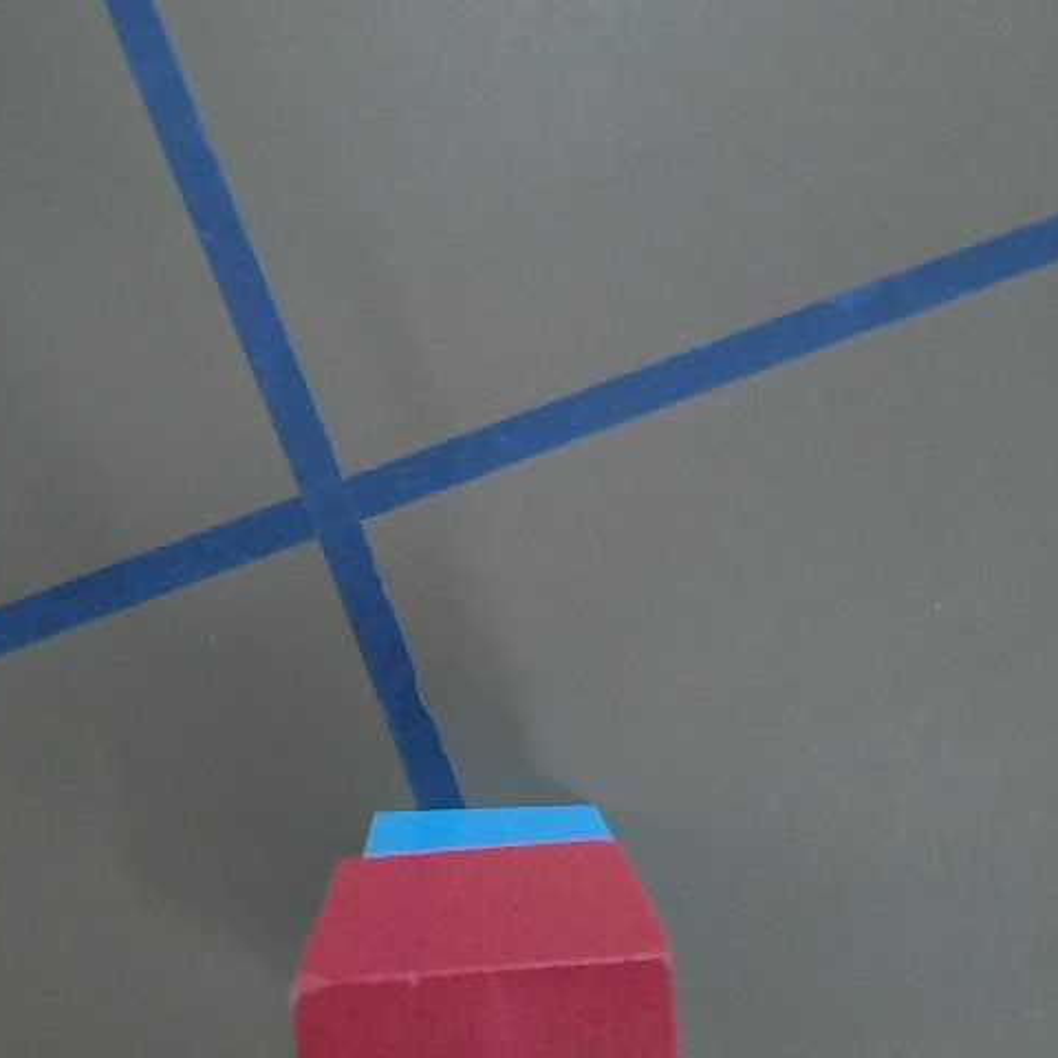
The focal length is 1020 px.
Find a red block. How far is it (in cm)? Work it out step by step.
Location: (527, 948)
Edges: (307, 949), (668, 949)
Apparent size = 668 - 307 = 361 px
Real size ≈ 5.0 cm
Distance = focal length × real size / apparent size = 1020 × 5.0 / 361 = 14.1 cm
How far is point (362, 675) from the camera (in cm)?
22.8
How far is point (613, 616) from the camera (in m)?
0.231
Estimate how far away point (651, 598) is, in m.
0.231
